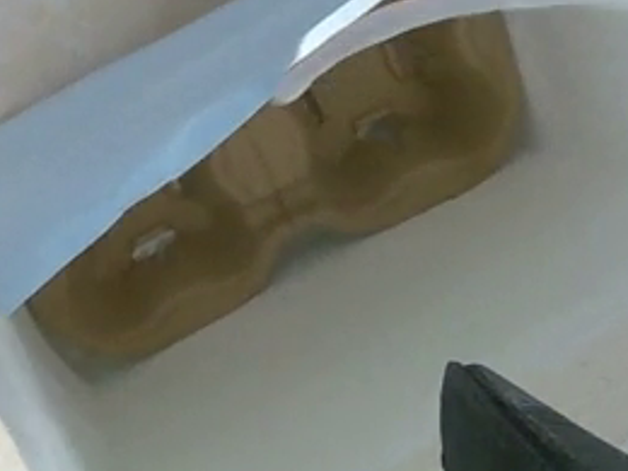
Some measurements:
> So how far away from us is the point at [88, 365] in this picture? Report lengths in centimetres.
39.8 centimetres
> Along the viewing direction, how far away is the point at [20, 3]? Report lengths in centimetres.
43.6 centimetres
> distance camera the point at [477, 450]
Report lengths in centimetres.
13.3 centimetres
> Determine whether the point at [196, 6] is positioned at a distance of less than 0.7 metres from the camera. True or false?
true
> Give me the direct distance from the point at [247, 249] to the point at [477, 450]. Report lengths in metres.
0.278 metres
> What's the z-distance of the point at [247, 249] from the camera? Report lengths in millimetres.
406 millimetres
